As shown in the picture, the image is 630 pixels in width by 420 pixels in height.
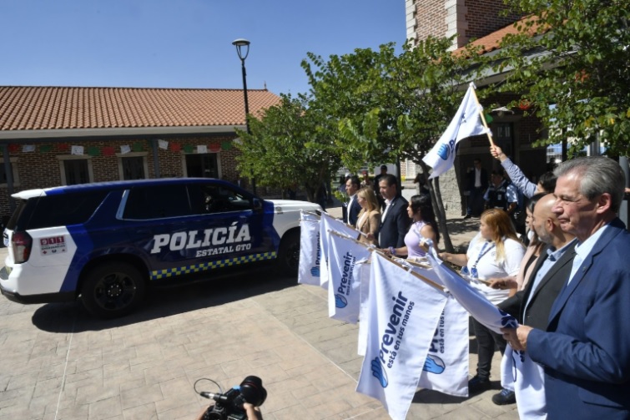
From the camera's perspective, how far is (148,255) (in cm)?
647

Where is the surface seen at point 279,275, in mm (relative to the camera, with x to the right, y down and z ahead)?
(-654, 1214, 8117)

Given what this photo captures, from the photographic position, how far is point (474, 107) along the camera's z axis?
4430 millimetres

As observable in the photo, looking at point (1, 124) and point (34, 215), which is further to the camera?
point (1, 124)

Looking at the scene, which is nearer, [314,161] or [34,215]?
[34,215]

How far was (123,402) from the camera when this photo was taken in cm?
400

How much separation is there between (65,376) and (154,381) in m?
1.05

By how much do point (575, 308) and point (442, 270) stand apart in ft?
2.53

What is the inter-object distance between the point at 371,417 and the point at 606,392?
2179mm

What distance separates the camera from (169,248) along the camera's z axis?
664 centimetres

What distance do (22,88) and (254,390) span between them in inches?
1027

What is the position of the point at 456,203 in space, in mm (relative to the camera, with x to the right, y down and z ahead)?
(4508, -212, 13828)

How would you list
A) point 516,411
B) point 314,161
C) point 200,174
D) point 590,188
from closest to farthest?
point 590,188
point 516,411
point 314,161
point 200,174

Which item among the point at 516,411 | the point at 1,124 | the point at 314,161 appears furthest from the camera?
the point at 1,124

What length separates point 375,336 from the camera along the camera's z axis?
3.18 metres

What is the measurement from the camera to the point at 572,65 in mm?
4520

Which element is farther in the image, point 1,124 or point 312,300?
point 1,124

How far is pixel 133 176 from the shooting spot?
20.2 metres

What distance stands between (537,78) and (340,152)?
3.73 m

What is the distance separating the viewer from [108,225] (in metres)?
6.24

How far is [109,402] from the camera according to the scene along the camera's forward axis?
4.02m

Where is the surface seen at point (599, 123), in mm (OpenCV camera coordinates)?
(2610, -788, 3992)

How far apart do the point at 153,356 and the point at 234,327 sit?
108 cm
